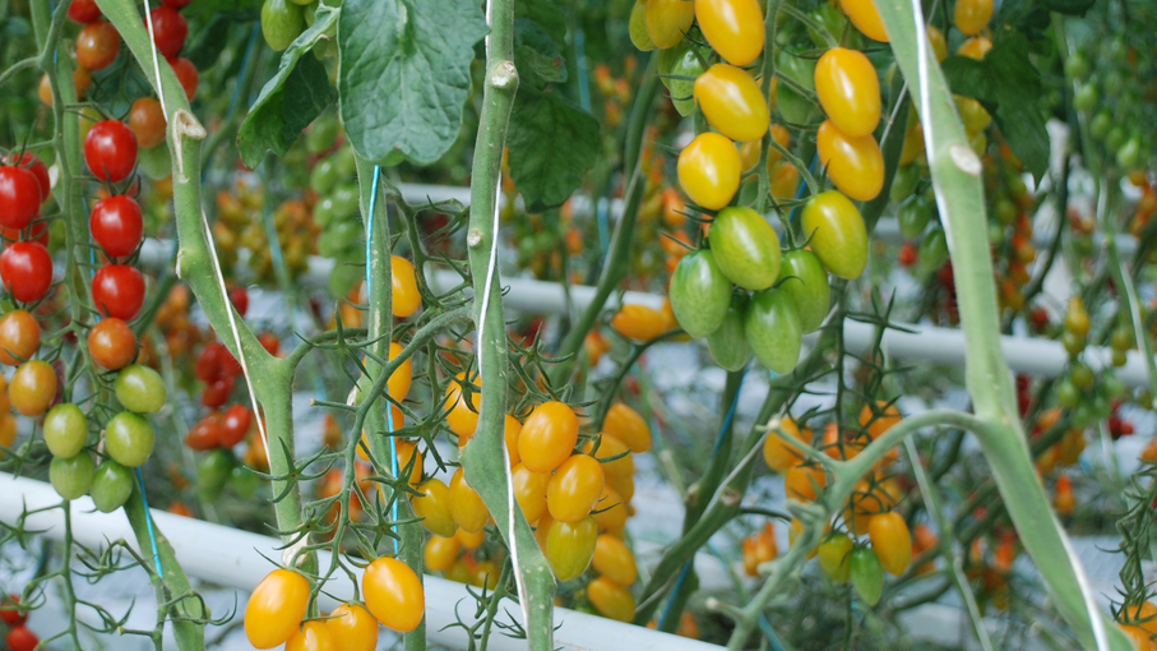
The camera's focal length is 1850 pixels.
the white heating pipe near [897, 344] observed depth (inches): 70
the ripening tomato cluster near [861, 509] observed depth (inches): 47
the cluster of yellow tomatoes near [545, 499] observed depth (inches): 38
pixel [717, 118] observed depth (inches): 34
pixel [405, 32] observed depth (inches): 34
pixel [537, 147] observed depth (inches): 44
